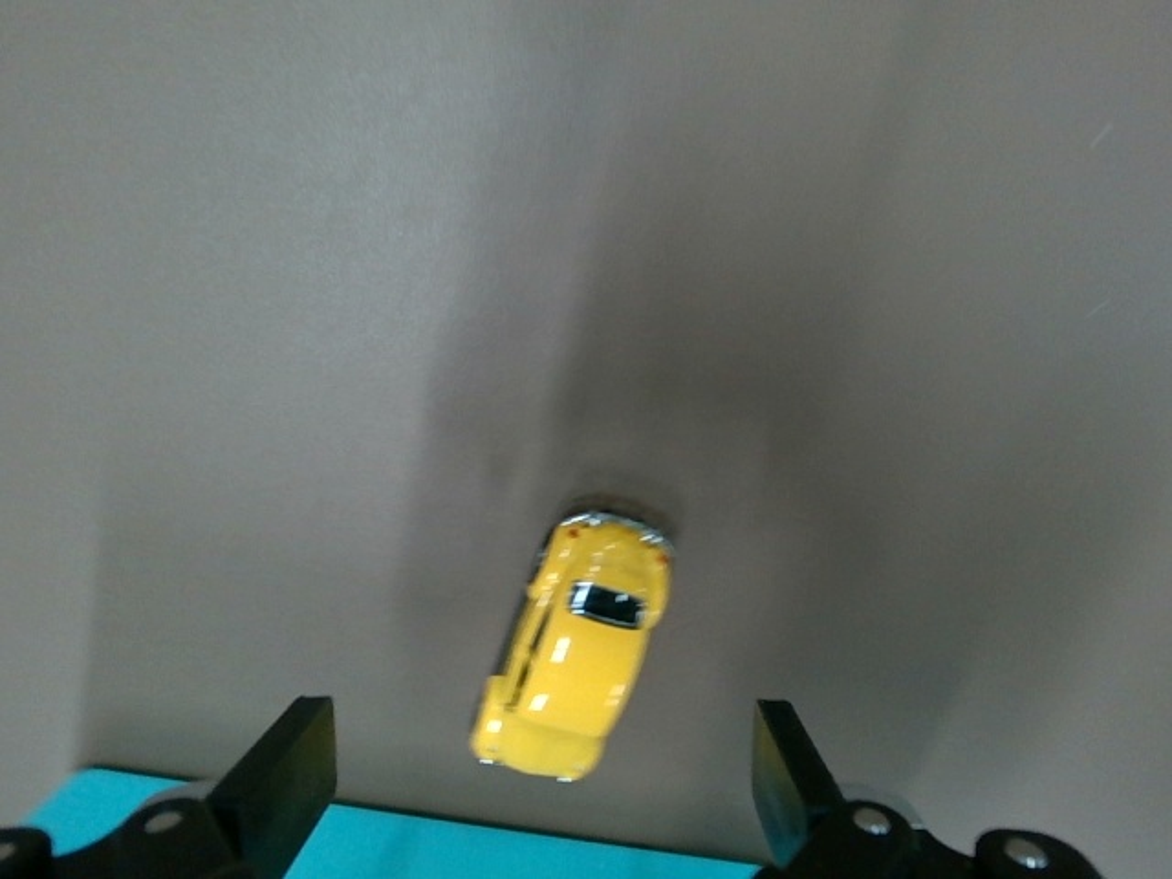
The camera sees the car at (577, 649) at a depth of 22.9 centimeters.
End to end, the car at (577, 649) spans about 9.7 centimeters.
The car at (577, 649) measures 4.5 centimeters across.
